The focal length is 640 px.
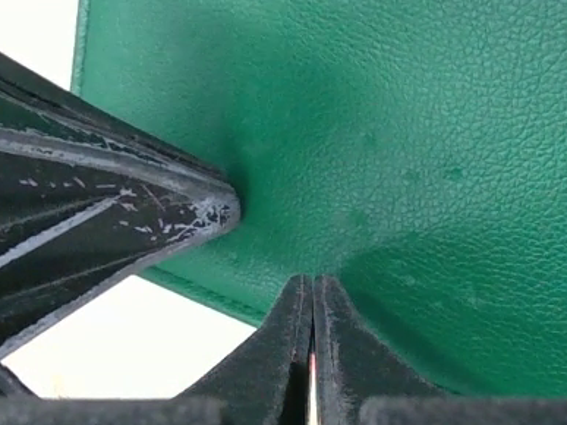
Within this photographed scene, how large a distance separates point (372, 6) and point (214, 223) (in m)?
0.065

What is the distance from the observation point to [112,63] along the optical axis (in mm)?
194

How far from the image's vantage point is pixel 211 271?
181 millimetres

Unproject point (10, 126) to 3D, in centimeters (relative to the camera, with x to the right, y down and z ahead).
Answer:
(-4.8, -1.5, 11.6)

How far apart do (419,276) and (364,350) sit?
5.4 centimetres

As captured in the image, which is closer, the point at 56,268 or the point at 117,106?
the point at 56,268

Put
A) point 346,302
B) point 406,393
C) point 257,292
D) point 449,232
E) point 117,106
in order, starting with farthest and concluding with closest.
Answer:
point 117,106 → point 257,292 → point 449,232 → point 346,302 → point 406,393

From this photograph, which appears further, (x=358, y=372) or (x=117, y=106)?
(x=117, y=106)

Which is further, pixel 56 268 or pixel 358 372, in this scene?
pixel 56 268

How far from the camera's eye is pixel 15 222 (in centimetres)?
13.5

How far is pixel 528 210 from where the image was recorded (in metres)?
0.130

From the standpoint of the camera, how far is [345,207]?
154 mm

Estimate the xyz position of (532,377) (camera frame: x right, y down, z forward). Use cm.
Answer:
(5.4, 3.6, 13.4)

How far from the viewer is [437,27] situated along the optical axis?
0.137 m

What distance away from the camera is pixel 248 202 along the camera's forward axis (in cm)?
17.0

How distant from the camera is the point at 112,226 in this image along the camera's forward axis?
5.86 inches

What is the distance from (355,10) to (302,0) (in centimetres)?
1.5

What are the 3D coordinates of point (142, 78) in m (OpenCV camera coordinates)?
(-0.040, -0.039, 0.187)

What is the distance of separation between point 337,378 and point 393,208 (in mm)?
69

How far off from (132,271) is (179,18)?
71 millimetres

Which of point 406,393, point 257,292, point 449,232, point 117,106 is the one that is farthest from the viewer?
point 117,106

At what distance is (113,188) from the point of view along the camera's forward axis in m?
0.141

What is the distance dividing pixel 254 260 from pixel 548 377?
7.9 centimetres
